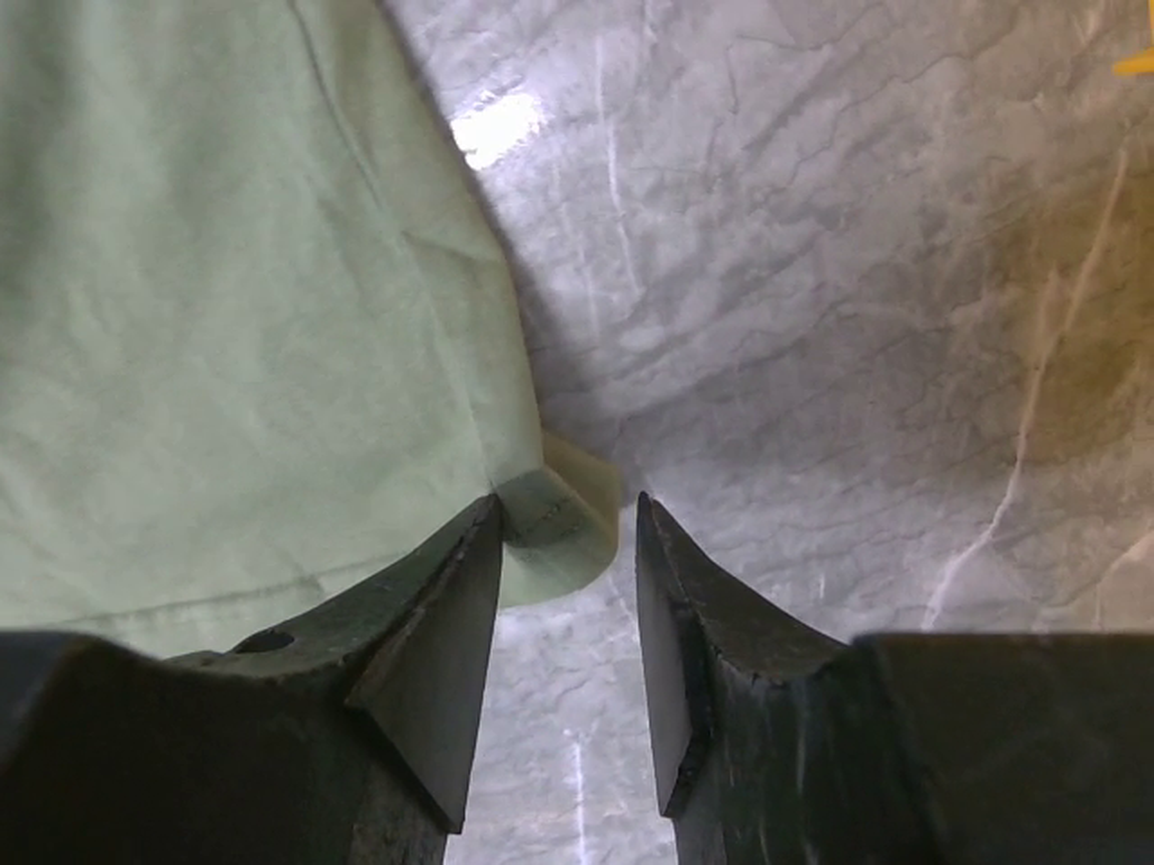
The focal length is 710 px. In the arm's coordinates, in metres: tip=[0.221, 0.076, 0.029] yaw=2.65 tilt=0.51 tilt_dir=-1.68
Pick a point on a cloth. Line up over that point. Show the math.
Cloth: at (265, 368)
Going straight down, the gripper lands at: (585, 478)
Offset right in the picture ≈ -0.078 m
Offset up in the picture ≈ 0.023 m
Picture right, in the arm's axes = (cos(yaw), sin(yaw)) = (cos(2.65), sin(2.65)) = (-0.882, 0.472)
Picture up, in the arm's axes = (-sin(yaw), cos(yaw)) = (-0.472, -0.882)
Move = offset right · picture right + offset up · picture up = -0.078 · (-0.882, 0.472) + 0.023 · (-0.472, -0.882) = (0.058, -0.057) m
Target = tip + move = (0.221, 0.076) + (0.058, -0.057) = (0.279, 0.019) m
Length of the move = √(0.058² + (-0.057)²) = 0.081 m
Lined up before moving (within 0.02 m)? 0.081 ≥ 0.02, so no
